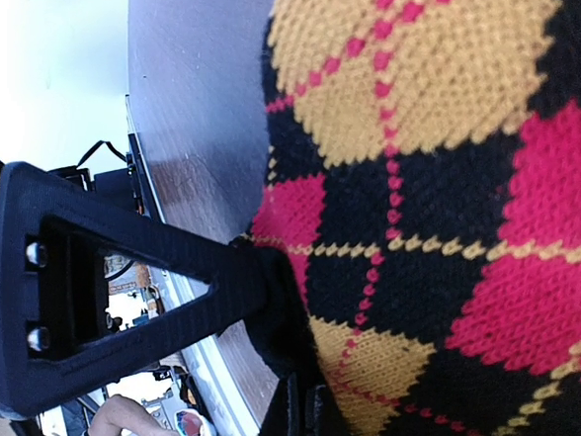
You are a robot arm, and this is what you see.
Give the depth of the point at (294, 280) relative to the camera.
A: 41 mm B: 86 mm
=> B
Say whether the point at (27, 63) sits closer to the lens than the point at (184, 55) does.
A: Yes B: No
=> B
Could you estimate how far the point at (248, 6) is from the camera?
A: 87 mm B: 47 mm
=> A
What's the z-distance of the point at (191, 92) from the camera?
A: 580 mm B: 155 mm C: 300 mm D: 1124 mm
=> B
